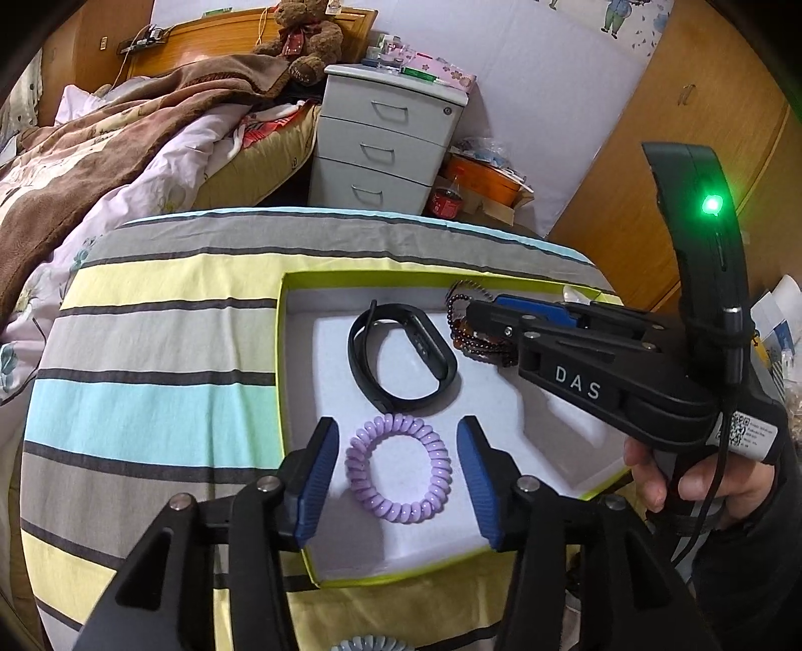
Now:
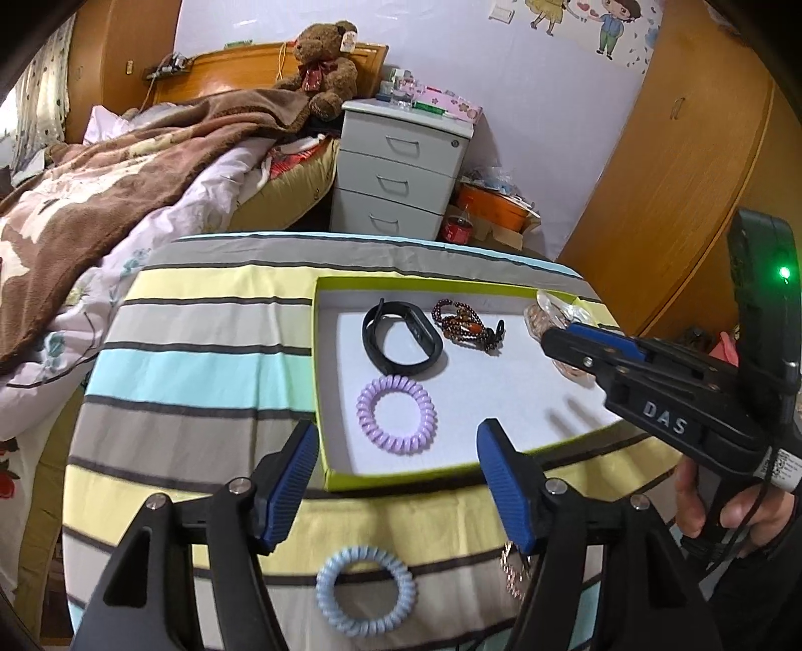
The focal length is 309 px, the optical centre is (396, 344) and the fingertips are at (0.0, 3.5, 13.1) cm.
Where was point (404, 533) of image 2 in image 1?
[415, 616]
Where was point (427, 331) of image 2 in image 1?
[437, 346]
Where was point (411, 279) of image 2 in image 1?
[408, 270]
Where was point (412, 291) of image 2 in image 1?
[411, 287]
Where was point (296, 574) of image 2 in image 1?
out of view
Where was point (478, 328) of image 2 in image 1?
[497, 339]
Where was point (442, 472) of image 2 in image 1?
[466, 555]
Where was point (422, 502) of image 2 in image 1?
[437, 579]
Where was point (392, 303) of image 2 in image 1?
[387, 306]
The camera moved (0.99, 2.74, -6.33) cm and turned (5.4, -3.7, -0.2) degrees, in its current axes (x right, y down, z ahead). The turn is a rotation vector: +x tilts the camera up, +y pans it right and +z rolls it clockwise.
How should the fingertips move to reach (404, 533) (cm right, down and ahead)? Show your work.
Match in image 1: (415, 616)
Lens distortion: too large to triangulate
Depth by eye ≈ 15.2 cm
Right of the camera ≈ 0.4 cm
Down from the camera ≈ 10.7 cm
From the fingertips = (right, down, depth) − fingertips = (0.4, 10.7, 15.2) − (0.0, 3.5, 13.1) = (0.4, 7.2, 2.1) cm
Between the fingers? no
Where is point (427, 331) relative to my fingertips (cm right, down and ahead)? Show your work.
Match in image 1: (437, 346)
Lens distortion: small
Corrected for the turn = (437, 346) rotated by (-5.4, 3.7, 0.2) degrees = (458, 376)
Parallax in y = 376 − 331 = 45 px
Pixels from centre = 376 − 344 = 32 px
Depth = (focal length × move down − pixels from centre × move ahead) / parallax = (309 × 2.74 − 32 × (-6.33)) / 45 = (846.66 − (-202.56)) / 45 = 1049.22 / 45 = 23.3 cm
Right of the camera = (x − centre x) × depth / focal length = (427 − 396) × 23.3 / 309 = 2.3 cm
Down from the camera = (y − centre y) × depth / focal length = (331 − 344) × 23.3 / 309 = -1.0 cm
From the fingertips = (right, down, depth) − fingertips = (2.3, -1.0, 23.3) − (0.0, 3.5, 13.1) = (2.3, -4.5, 10.2) cm
Between the fingers? no
